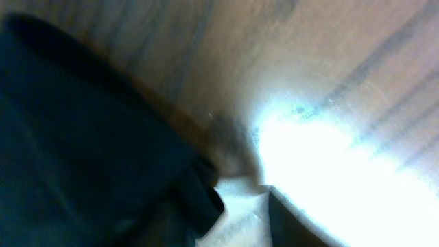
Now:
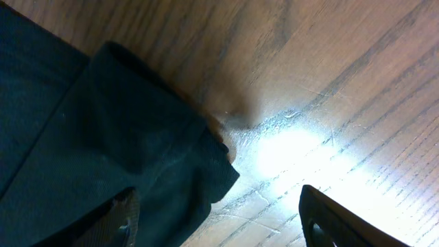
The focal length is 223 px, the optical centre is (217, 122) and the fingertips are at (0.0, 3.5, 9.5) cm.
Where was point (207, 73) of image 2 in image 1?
[179, 60]
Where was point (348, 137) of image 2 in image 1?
[377, 142]
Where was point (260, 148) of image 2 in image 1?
[261, 160]
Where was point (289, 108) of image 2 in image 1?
[299, 106]
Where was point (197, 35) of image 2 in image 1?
[159, 2]
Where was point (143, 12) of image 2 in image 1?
out of view
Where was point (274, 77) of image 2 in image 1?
[277, 62]
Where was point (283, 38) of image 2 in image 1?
[289, 4]
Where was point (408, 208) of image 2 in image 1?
out of view
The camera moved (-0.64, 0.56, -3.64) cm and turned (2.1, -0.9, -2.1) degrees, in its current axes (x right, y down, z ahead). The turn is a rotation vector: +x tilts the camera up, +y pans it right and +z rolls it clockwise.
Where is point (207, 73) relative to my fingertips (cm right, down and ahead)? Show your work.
Same point in image 1: (179, 60)
Lens distortion: small
Corrected for the turn = (179, 60) rotated by (-2.1, 0.9, 2.1) degrees = (185, 68)
Shift in x = 185 - 207 = -22 px
Pixels from centre = 185 - 217 = -32 px
Depth = (focal length * move right - pixels from centre * move ahead) / shift = (223 * (-0.64) - (-32) * (-3.64)) / (-22) = (-142.72 - 116.48) / (-22) = -259.2 / (-22) = 11.8 cm
Right of the camera = (x - centre x) * depth / focal length = (207 - 217) * 11.8 / 223 = -0.5 cm
Down from the camera = (y - centre y) * depth / focal length = (73 - 122) * 11.8 / 223 = -2.6 cm
Offset = (right, down, depth) - fingertips = (-0.5, -2.6, 11.8) - (0.0, 3.5, 9.5) = (-0.5, -6.1, 2.3) cm
Is that point where the fingertips would close? no
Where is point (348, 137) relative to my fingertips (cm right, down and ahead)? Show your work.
Same point in image 1: (377, 142)
Lens distortion: small
Corrected for the turn = (377, 142) rotated by (-2.1, 0.9, 2.1) degrees = (382, 157)
Shift in x = 382 - 348 = 34 px
Pixels from centre = 382 - 217 = 165 px
Depth = (focal length * move right - pixels from centre * move ahead) / shift = (223 * (-0.64) - 165 * (-3.64)) / 34 = (-142.72 - (-600.6)) / 34 = 457.88 / 34 = 13.5 cm
Right of the camera = (x - centre x) * depth / focal length = (348 - 217) * 13.5 / 223 = 7.9 cm
Down from the camera = (y - centre y) * depth / focal length = (137 - 122) * 13.5 / 223 = 0.9 cm
Offset = (right, down, depth) - fingertips = (7.9, 0.9, 13.5) - (0.0, 3.5, 9.5) = (7.9, -2.6, 4.0) cm
Is that point where the fingertips would close? no
